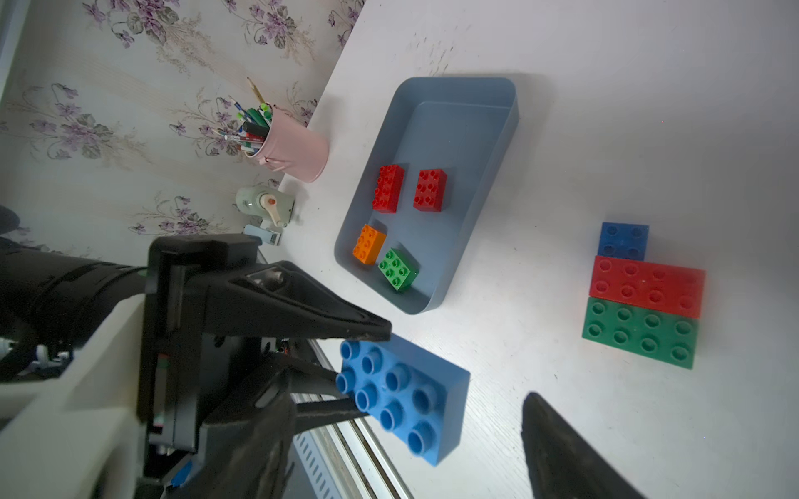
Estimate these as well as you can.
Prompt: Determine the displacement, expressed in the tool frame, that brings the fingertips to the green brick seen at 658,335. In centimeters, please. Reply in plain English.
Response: Using the gripper's own axes, the move from the fingertips to the green brick seen at 658,335 is 18.0 centimetres to the right, 5.2 centimetres down and 9.0 centimetres forward.

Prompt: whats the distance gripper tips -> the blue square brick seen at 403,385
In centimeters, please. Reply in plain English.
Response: The distance separating the blue square brick seen at 403,385 from the fingertips is 2.6 centimetres.

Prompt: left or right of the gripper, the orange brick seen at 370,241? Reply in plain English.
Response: To center on the orange brick seen at 370,241, the arm must translate left.

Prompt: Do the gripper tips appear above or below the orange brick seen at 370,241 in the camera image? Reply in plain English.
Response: The gripper tips appear below the orange brick seen at 370,241 in the camera image.

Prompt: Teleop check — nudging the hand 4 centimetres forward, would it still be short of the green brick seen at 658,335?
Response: Yes.

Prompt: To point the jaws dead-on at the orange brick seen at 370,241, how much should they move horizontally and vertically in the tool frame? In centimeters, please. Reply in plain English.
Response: Aligning the claw with the orange brick seen at 370,241 in the gripper's frame takes 4.9 centimetres to the left and 8.5 centimetres down.

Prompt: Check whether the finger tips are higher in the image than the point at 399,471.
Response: Yes.

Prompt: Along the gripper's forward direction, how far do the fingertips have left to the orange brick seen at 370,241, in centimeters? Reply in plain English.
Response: The orange brick seen at 370,241 lies ahead of the gripper tips, along the gripper axis, by 30.2 centimetres.

